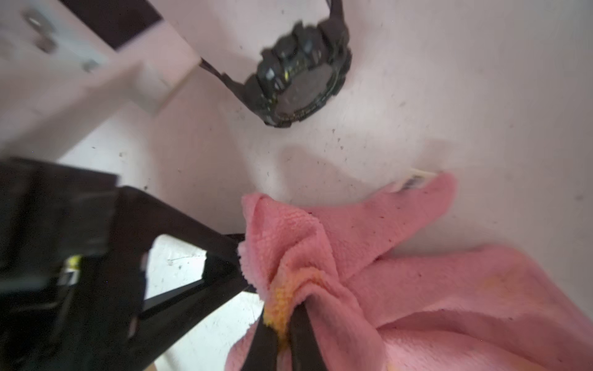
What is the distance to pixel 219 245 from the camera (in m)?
0.111

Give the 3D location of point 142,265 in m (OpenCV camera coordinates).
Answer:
(-0.053, 0.027, 0.076)

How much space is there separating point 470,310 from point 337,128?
0.390ft

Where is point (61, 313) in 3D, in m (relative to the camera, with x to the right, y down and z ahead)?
(-0.072, 0.038, 0.066)

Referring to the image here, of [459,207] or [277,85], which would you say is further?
[459,207]

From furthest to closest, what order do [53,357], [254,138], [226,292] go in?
[254,138] > [226,292] > [53,357]

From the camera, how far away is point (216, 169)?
14.4 centimetres

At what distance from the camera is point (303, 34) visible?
8.4 cm

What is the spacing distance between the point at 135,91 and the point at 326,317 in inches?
4.82

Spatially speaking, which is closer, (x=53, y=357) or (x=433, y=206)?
(x=53, y=357)

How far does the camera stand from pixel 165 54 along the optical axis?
0.092 m

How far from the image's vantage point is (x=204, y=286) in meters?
0.107

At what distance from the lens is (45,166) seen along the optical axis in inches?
2.01

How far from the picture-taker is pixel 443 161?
0.399 feet

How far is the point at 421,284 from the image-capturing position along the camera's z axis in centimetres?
11.1

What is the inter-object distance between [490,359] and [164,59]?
204 millimetres

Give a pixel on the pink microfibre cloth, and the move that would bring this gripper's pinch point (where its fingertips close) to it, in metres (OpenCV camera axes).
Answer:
(368,257), offset (0.044, -0.014, 0.018)

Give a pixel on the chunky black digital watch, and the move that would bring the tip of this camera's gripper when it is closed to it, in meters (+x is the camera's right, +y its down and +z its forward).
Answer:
(282, 64), offset (-0.002, -0.098, -0.008)

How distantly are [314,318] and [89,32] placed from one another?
0.133 meters

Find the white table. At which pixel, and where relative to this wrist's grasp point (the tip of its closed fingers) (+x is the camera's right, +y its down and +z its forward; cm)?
(464, 80), offset (10.2, -10.7, 2.4)
